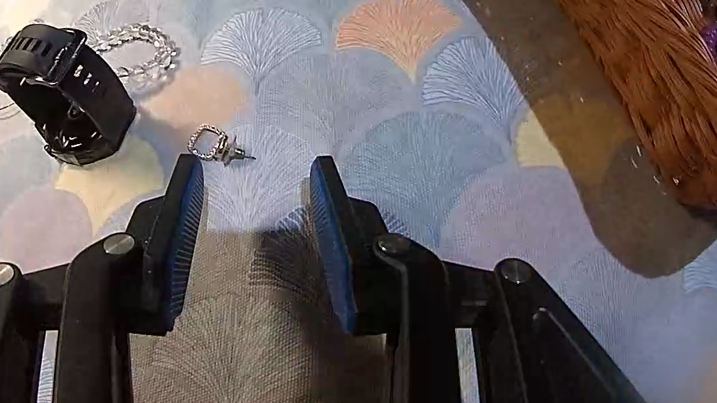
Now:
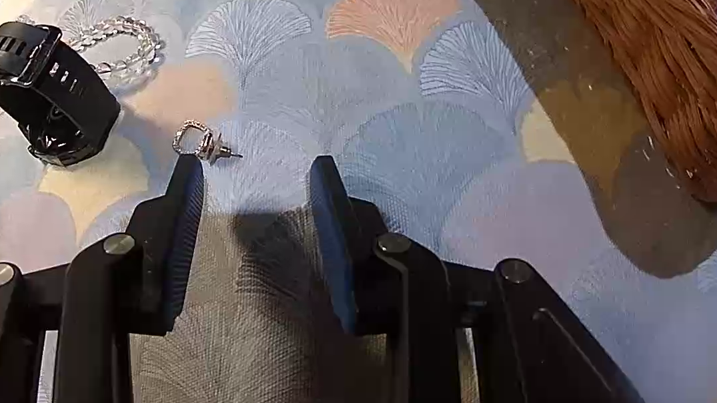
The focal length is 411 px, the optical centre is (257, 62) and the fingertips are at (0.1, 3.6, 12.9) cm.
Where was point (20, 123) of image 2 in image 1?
[36, 123]
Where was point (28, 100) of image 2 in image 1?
[46, 100]
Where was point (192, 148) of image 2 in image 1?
[204, 150]
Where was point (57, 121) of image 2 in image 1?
[75, 122]
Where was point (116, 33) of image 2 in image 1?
[132, 39]
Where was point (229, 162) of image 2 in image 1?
[243, 163]
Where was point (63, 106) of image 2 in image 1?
[84, 107]
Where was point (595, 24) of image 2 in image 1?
[587, 40]
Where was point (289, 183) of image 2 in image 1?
[299, 183]
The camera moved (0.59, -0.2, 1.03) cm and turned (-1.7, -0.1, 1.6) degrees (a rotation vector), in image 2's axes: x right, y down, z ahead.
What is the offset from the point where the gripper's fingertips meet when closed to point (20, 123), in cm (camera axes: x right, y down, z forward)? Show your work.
Match in image 1: (36, 123)
Lens distortion: too large to triangulate
Depth ≈ 17.6 cm
Right of the camera ≈ -11.7 cm
Down from the camera ≈ 3.0 cm
From the fingertips = (right, down, depth) - fingertips = (-11.7, 3.0, 17.6) - (0.1, 3.6, 12.9) = (-11.8, -0.6, 4.7) cm
If I closed now, would that point be between the fingertips? no
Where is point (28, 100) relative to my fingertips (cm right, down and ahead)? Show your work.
Match in image 1: (46, 100)
Lens distortion: too large to triangulate
Depth ≈ 17.3 cm
Right of the camera ≈ -10.9 cm
Down from the camera ≈ 1.8 cm
From the fingertips = (right, down, depth) - fingertips = (-10.9, 1.8, 17.3) - (0.1, 3.6, 12.9) = (-11.0, -1.8, 4.4) cm
If I closed now, would that point be between the fingertips? no
